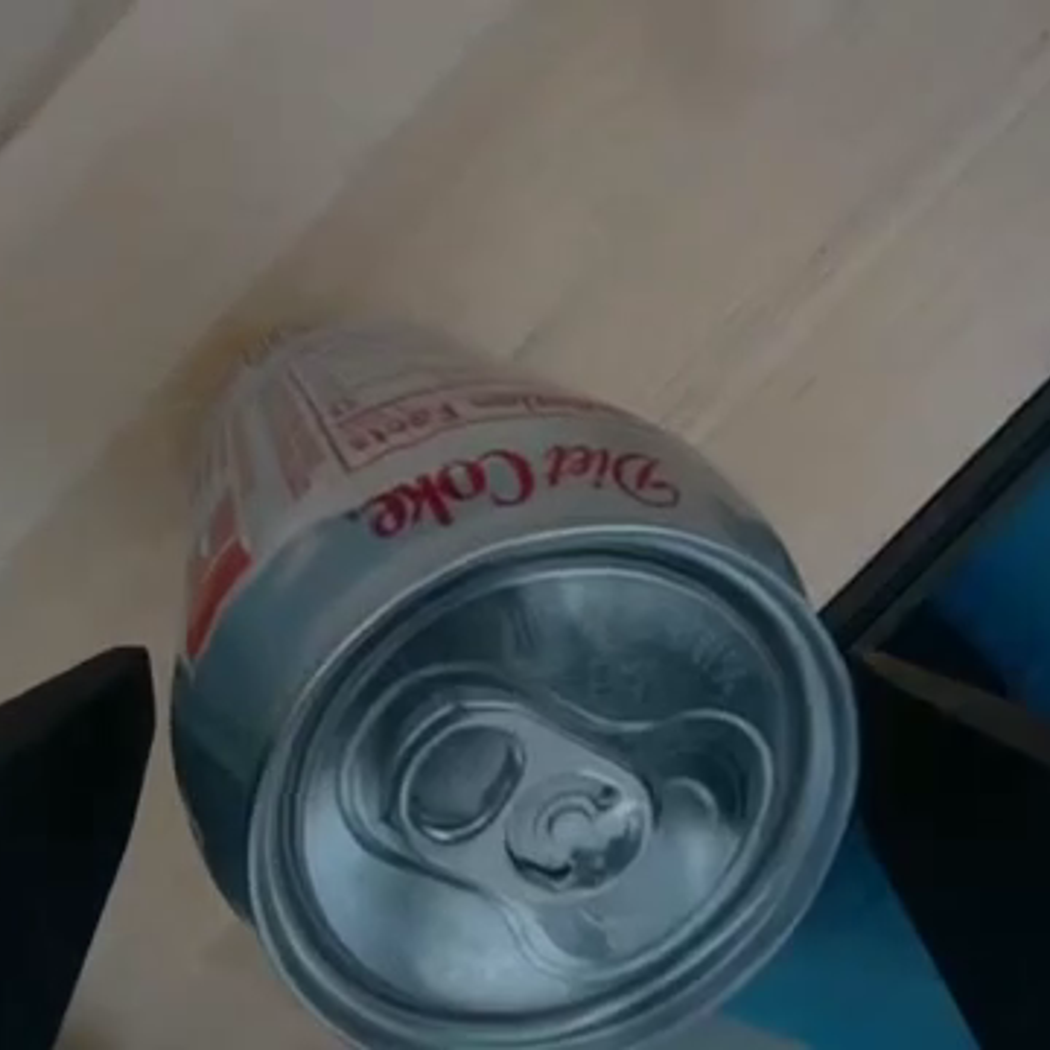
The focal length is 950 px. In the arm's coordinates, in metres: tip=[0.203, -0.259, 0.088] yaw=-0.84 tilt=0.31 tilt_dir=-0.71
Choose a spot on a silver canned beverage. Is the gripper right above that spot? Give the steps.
Silver canned beverage: at (514, 701)
Where the gripper would land: (513, 699)
Offset right in the image ≈ -0.011 m
Offset up in the image ≈ 0.015 m
Image right, in the arm's axes = (cos(yaw), sin(yaw)) = (cos(-0.84), sin(-0.84)) = (0.667, -0.745)
Image up, in the arm's axes = (-sin(yaw), cos(yaw)) = (0.745, 0.667)
Move = offset right × image right + offset up × image up = -0.011 × (0.667, -0.745) + 0.015 × (0.745, 0.667) = (0.004, 0.018) m
Goal = tip + move = (0.203, -0.259) + (0.004, 0.018) = (0.207, -0.241) m
Distance to move = √(0.004² + 0.018²) = 0.018 m
Lined up (within 0.02 m)? 0.018 < 0.02, so yes
